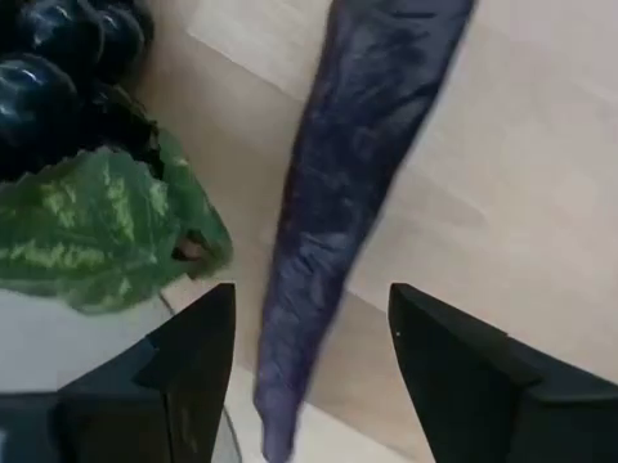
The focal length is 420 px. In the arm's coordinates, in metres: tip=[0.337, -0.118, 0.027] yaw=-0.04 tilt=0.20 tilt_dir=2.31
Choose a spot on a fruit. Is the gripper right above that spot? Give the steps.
Fruit: pixel (30, 91)
Where the gripper would land: (326, 267)
Gap right in the picture ≈ -0.054 m
Gap up in the picture ≈ 0.050 m
Picture right, in the arm's axes = (cos(yaw), sin(yaw)) = (cos(-0.04), sin(-0.04)) = (0.999, -0.040)
Picture up, in the arm's axes = (-sin(yaw), cos(yaw)) = (0.040, 0.999)
Move = gap right × picture right + gap up × picture up = -0.054 × (0.999, -0.040) + 0.050 × (0.040, 0.999) = (-0.052, 0.052) m
Target = tip + move = (0.337, -0.118) + (-0.052, 0.052) = (0.285, -0.066) m
Length of the move = √((-0.052)² + 0.052²) = 0.074 m
Lined up (within 0.02 m)? 0.074 ≥ 0.02, so no
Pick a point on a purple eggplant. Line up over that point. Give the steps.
Purple eggplant: pixel (393, 37)
Where the gripper would land: (326, 267)
Gap right in the picture ≈ 0.018 m
Gap up in the picture ≈ 0.070 m
Picture right, in the arm's axes = (cos(yaw), sin(yaw)) = (cos(-0.04), sin(-0.04)) = (0.999, -0.040)
Picture up, in the arm's axes = (-sin(yaw), cos(yaw)) = (0.040, 0.999)
Move = gap right × picture right + gap up × picture up = 0.018 × (0.999, -0.040) + 0.070 × (0.040, 0.999) = (0.021, 0.069) m
Target = tip + move = (0.337, -0.118) + (0.021, 0.069) = (0.358, -0.049) m
Length of the move = √(0.021² + 0.069²) = 0.072 m
Lined up to begin with (within 0.02 m)? 0.072 ≥ 0.02, so no
